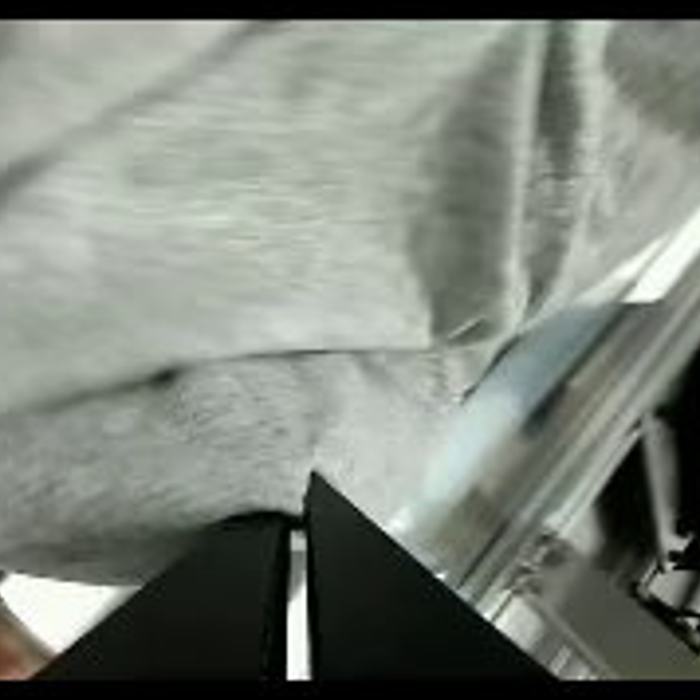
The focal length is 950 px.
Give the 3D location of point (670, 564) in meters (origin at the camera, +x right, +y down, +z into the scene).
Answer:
(0.197, 0.132, 0.593)

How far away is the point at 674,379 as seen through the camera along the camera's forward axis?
20.38 inches

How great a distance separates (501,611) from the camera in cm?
45.3

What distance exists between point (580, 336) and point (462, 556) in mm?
121

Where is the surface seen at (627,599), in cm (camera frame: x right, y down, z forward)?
(12.4, 11.3, 43.1)

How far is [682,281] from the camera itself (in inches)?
21.19

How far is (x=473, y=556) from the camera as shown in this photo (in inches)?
17.86

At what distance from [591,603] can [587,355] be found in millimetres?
124

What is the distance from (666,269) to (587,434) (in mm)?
102

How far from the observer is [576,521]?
48.5 centimetres

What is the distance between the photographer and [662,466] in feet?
1.774

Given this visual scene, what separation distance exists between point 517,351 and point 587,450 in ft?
0.305

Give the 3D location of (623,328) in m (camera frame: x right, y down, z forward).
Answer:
(0.142, -0.011, 0.503)

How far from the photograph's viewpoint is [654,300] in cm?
52.1

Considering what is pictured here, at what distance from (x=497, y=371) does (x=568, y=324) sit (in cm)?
5.7

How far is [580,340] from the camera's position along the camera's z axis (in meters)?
0.468

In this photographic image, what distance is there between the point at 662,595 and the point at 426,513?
0.852 feet

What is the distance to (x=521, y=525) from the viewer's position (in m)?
0.467
